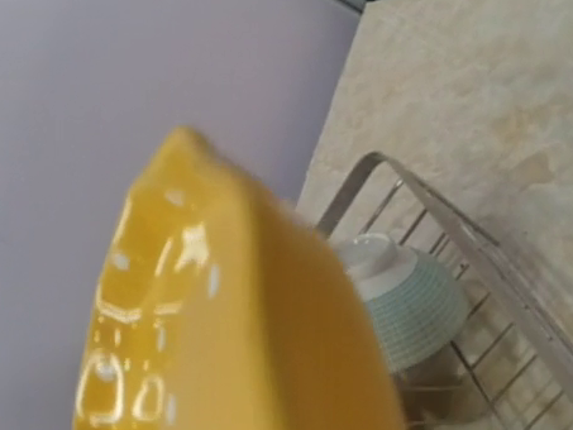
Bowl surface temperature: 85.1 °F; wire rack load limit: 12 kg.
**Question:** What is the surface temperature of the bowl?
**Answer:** 85.1 °F

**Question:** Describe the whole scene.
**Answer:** A glossy yellow object, blurred and very close to the camera, fills much of the foreground. Behind it, a pale blue-green bowl sits upside down in a metal wire rack. The rack is in front of a beige, stone-patterned surface, and a plain pale purple-grey surface fills the left side.

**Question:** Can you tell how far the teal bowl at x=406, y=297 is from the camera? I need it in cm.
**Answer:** approx. 37.5 cm

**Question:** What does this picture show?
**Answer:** It shows a shiny yellow object close to the camera, with an upturned pale blue-green bowl in a metal wire rack behind it.

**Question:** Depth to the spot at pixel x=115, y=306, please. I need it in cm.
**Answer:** approx. 20.0 cm

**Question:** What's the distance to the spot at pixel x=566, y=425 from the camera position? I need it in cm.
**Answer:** approx. 35.3 cm

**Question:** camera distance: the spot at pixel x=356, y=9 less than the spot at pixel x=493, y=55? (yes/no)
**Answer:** no

